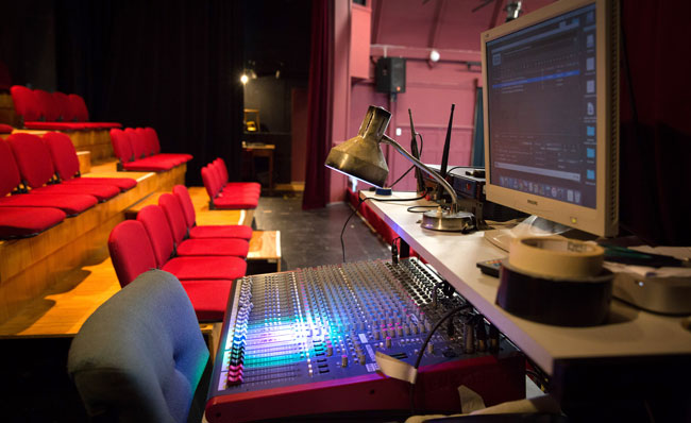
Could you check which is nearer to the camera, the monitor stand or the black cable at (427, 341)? black cable
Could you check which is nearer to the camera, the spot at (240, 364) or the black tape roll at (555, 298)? black tape roll at (555, 298)
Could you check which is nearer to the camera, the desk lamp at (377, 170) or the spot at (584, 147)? spot at (584, 147)
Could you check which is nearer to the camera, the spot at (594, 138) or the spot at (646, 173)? spot at (594, 138)
